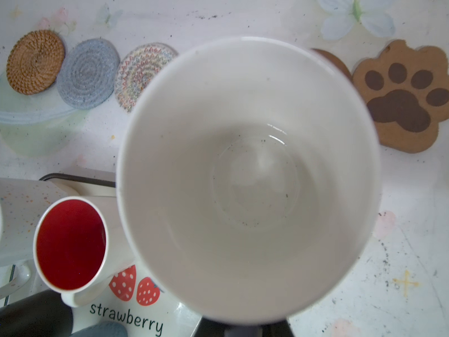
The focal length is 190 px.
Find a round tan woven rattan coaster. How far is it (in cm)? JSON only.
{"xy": [38, 53], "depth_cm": 31.3}
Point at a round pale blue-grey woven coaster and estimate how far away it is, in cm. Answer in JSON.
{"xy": [86, 76], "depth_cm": 29.3}
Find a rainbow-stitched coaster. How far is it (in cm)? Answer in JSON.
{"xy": [148, 59], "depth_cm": 27.9}
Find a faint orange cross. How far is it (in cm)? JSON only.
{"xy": [404, 281], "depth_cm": 21.0}
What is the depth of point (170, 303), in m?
0.24
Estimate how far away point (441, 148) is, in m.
0.22
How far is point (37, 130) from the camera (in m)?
0.31
